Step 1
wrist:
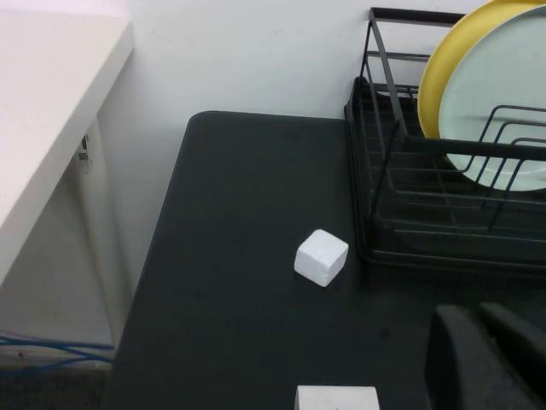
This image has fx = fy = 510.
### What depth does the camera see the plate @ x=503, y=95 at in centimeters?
53.5cm

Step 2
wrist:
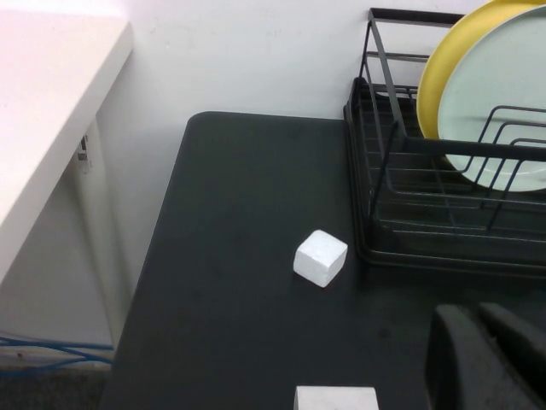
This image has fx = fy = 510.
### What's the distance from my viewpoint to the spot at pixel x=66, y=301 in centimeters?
102.2cm

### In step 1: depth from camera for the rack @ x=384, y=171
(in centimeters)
46.2cm

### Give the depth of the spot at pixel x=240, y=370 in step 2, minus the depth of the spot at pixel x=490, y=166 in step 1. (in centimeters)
-17.1cm

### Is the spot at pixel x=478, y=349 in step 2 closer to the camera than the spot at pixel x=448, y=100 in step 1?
yes

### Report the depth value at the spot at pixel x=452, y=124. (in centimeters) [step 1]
54.6cm

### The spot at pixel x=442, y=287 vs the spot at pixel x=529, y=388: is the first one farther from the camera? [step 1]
yes

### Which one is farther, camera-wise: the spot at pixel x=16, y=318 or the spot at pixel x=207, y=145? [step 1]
the spot at pixel x=16, y=318

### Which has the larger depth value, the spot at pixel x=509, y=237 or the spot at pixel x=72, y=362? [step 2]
the spot at pixel x=72, y=362

